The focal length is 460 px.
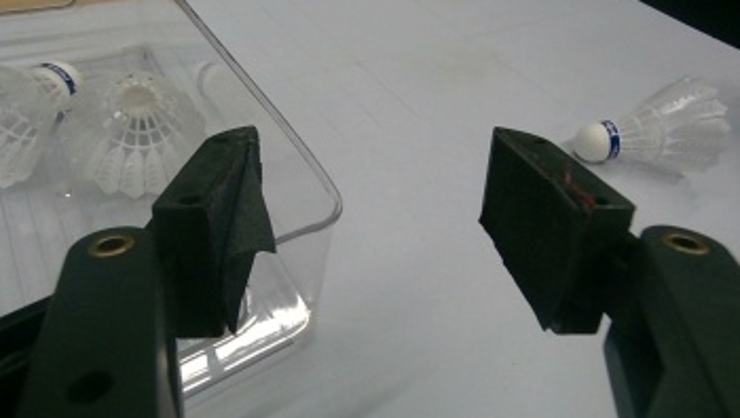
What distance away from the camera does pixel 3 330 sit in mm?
64

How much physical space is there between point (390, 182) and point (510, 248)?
6.69 inches

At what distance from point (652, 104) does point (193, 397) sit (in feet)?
1.03

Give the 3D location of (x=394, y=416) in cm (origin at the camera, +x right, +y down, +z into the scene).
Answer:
(0.9, 8.0, 18.0)

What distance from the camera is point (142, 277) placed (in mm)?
66

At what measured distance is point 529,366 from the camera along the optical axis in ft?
0.68

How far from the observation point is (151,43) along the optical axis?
0.31m

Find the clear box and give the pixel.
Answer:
[311, 178]

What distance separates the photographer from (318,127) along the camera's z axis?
291mm

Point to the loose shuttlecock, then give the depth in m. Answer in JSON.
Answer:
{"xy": [656, 127], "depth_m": 0.295}

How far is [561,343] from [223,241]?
0.608 ft

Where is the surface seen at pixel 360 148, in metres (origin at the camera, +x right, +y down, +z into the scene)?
(-0.006, -0.038, 0.284)

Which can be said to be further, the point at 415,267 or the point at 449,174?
the point at 449,174

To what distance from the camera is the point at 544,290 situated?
8.9cm

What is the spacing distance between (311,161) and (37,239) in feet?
0.47

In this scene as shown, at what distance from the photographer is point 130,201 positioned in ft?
0.74

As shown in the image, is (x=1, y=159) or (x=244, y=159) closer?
(x=244, y=159)

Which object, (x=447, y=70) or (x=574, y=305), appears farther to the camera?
(x=447, y=70)

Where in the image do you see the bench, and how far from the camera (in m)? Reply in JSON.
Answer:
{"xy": [432, 98], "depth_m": 0.336}

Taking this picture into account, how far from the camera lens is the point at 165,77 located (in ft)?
0.95
